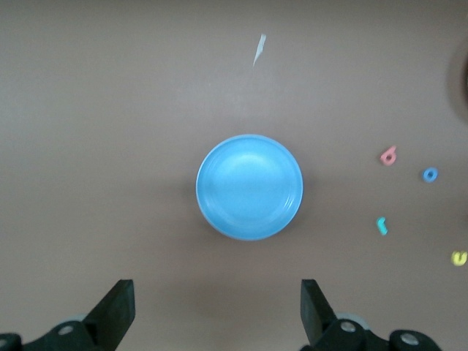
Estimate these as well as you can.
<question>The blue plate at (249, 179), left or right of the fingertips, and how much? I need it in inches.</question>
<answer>1.4 inches right.</answer>
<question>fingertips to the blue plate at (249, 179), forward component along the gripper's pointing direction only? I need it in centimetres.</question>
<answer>~37.9 centimetres.</answer>
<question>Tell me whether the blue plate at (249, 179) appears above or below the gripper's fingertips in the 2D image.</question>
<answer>Above.</answer>
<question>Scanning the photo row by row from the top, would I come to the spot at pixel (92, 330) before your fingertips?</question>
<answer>No.</answer>
